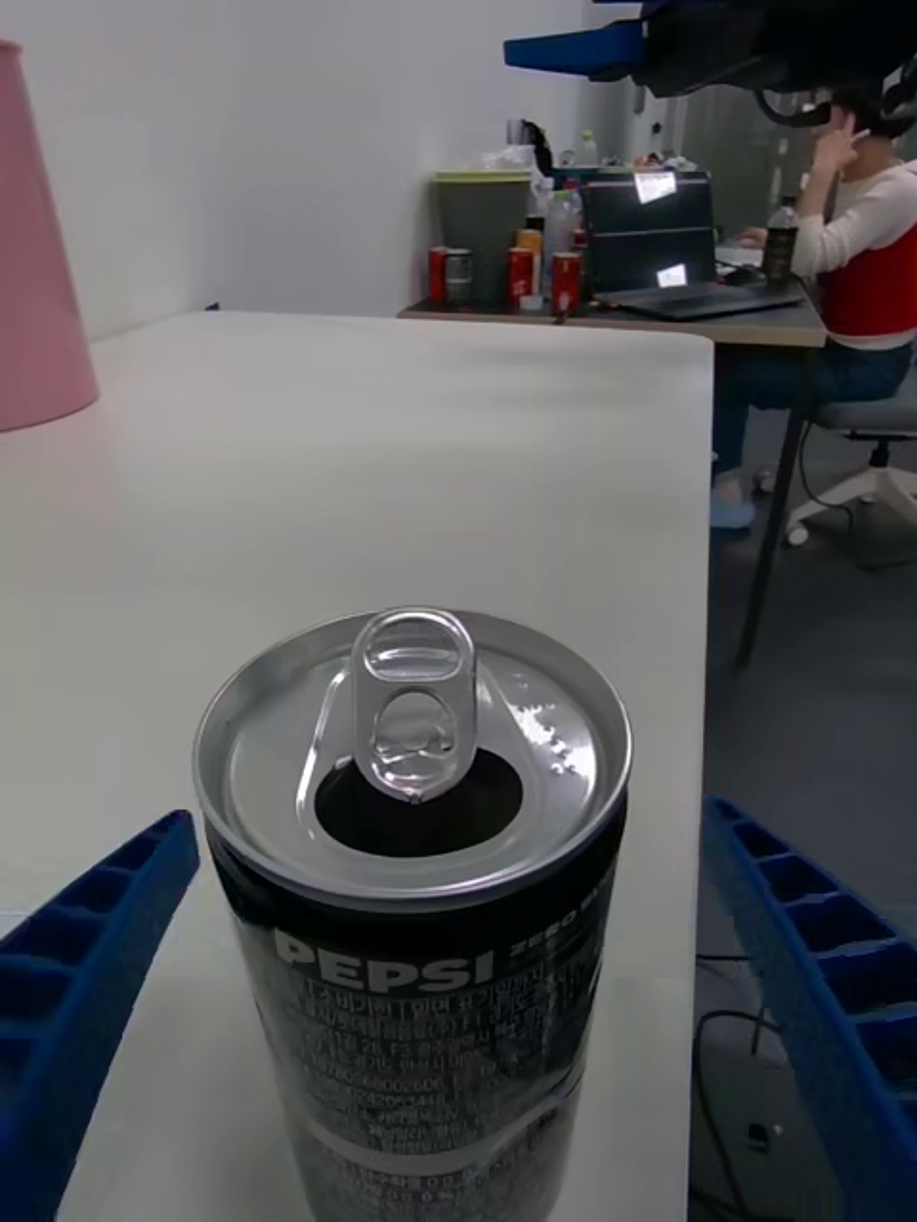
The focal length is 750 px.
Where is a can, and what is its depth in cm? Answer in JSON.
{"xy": [419, 867], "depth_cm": 7.7}
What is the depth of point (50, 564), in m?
0.350
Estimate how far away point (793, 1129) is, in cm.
76.1
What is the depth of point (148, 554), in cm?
35.6
